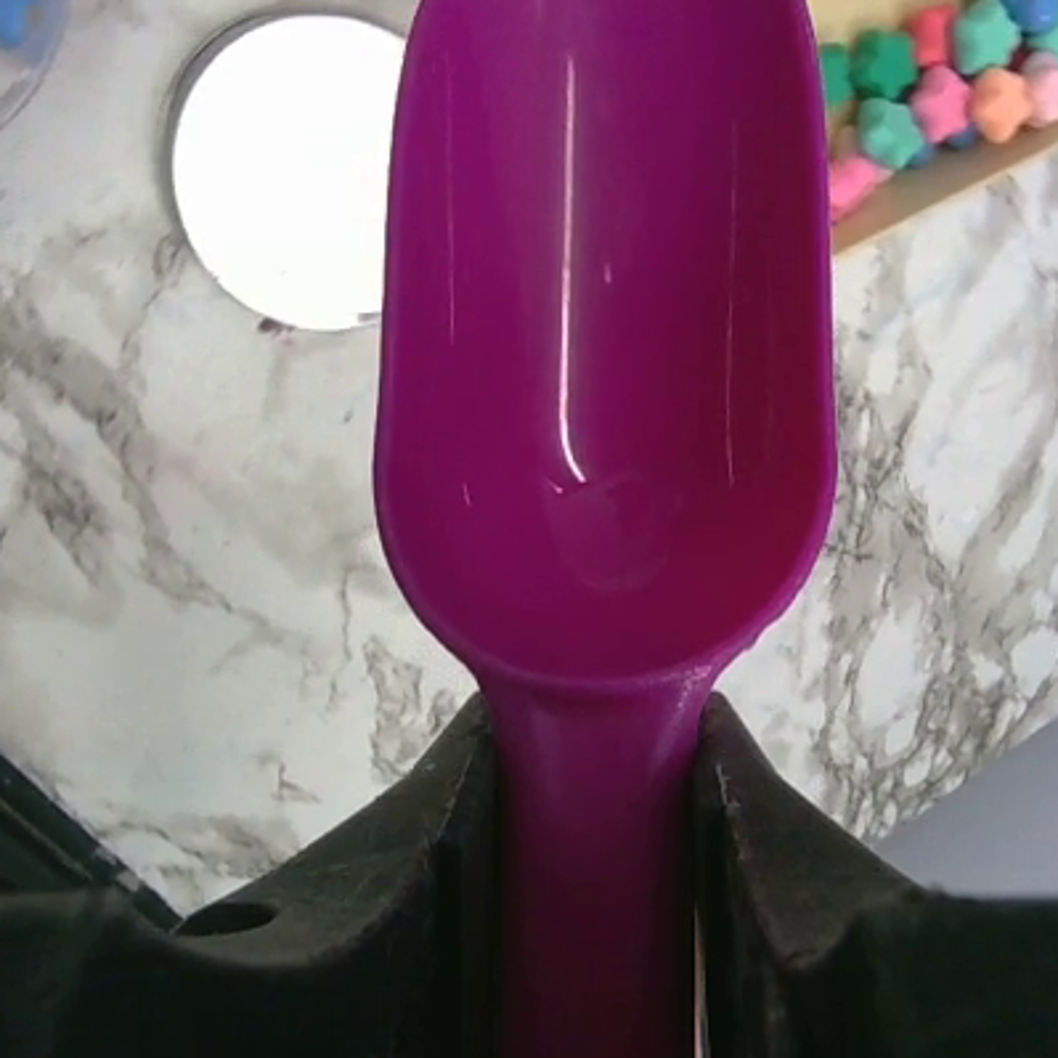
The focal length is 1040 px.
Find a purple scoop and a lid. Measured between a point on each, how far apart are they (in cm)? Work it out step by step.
Purple scoop: pixel (608, 303), depth ≈ 14.5 cm
Lid: pixel (282, 168), depth ≈ 27.2 cm
Gap in the image plane ≈ 11.5 cm
Depth gap = 27.2 − 14.5 = 12.7 cm
Straight-line distance = √(gap in the image plane² + depth gap²) = √(11.5² + 12.7²) = 17.1 cm
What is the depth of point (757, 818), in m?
0.093
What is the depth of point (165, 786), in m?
0.362
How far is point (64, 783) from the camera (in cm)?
34.2
